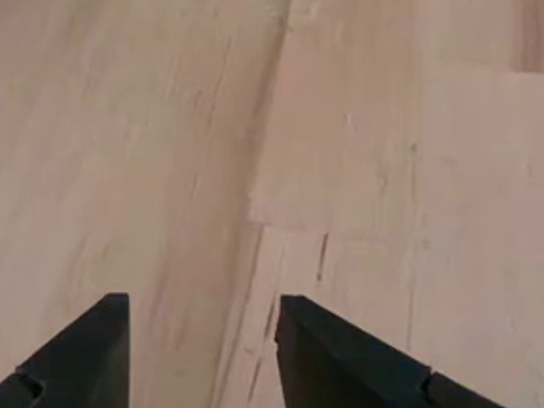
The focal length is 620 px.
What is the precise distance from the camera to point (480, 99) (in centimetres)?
19.5

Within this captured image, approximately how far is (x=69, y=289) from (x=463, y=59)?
5.40 inches

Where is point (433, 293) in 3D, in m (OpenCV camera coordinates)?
(0.038, 0.022, 0.160)

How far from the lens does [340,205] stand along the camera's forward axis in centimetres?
17.3

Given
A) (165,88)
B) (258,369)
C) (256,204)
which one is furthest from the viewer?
(165,88)

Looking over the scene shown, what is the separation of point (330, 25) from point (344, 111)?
0.120 ft

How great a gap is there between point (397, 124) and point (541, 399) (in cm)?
8.1

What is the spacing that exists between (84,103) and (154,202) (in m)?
0.045

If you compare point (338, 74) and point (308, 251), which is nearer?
point (308, 251)

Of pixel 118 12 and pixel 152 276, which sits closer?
pixel 152 276

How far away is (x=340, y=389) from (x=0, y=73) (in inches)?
6.48

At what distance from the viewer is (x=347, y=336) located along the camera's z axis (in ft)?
0.298

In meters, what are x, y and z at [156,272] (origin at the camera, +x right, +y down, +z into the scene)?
(-0.030, 0.018, 0.159)

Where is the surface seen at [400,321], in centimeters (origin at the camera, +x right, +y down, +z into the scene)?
(3.0, 2.8, 15.6)

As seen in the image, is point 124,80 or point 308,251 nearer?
point 308,251

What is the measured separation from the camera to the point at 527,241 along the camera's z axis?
17.0 centimetres

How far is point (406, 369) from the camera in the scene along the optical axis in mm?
81

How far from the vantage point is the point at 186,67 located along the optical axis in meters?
0.198

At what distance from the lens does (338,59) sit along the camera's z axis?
20.2 centimetres

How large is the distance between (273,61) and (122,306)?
4.83 inches

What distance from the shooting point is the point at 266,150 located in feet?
0.595

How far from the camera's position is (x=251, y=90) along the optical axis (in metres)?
0.194

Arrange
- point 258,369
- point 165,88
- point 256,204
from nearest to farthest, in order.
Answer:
point 258,369 < point 256,204 < point 165,88
